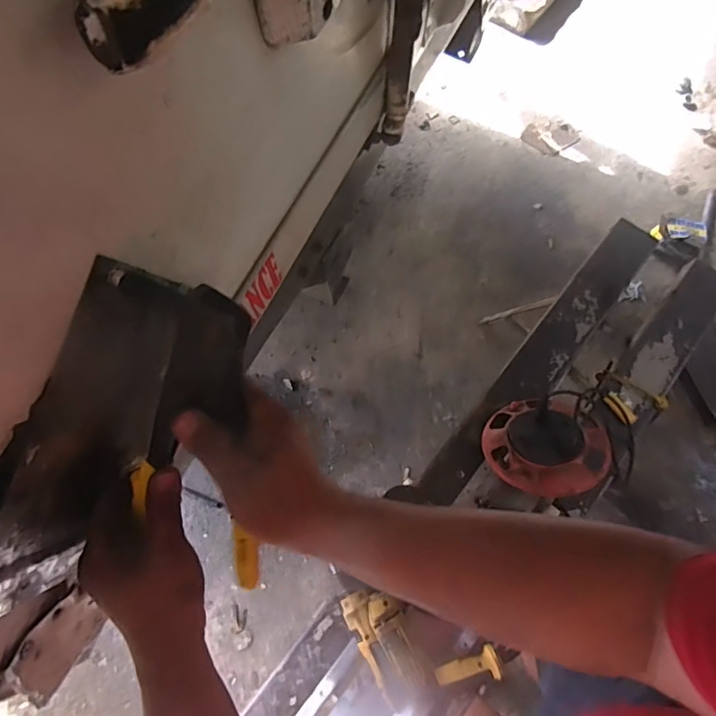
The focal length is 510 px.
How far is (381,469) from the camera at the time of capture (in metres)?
1.406

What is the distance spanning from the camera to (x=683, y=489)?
1.362 metres

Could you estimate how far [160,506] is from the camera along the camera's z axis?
371 millimetres

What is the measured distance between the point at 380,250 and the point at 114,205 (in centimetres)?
133.1

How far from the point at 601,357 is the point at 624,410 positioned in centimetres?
61.2

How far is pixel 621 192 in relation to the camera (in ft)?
5.487

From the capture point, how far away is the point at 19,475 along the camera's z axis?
30.9cm

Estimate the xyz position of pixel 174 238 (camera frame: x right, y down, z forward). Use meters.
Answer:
(-0.131, -0.086, 0.361)

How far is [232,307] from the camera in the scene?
32.0 cm

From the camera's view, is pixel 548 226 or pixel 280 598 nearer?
pixel 280 598

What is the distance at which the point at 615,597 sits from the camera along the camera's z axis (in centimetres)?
33.3

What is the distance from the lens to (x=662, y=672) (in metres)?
0.320

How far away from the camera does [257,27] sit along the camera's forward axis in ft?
1.130

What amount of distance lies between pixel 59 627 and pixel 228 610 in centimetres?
91.5

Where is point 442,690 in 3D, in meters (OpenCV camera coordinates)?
(0.128, 0.506, 0.770)

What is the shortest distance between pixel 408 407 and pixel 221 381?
1.149 m

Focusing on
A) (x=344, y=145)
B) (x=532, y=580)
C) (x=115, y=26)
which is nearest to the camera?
(x=115, y=26)

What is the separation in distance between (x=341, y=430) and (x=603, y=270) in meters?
0.777

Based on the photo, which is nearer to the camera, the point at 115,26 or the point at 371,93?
the point at 115,26

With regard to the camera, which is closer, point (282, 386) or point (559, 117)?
point (282, 386)

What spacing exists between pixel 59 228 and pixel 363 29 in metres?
0.401

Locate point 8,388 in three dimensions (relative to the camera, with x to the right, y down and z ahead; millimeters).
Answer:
(-196, 17, 283)

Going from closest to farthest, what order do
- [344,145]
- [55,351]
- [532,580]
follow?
[55,351]
[532,580]
[344,145]
